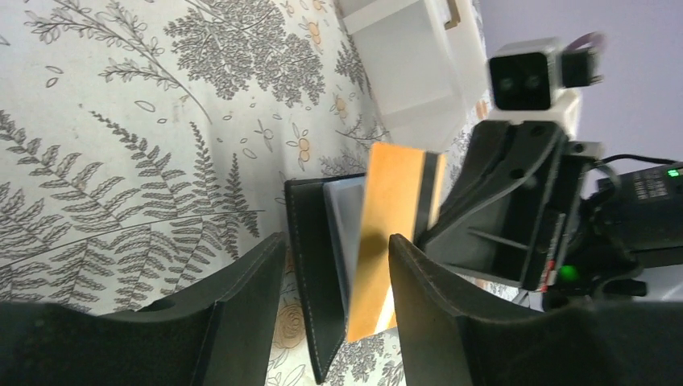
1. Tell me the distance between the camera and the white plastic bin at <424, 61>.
about 11 inches
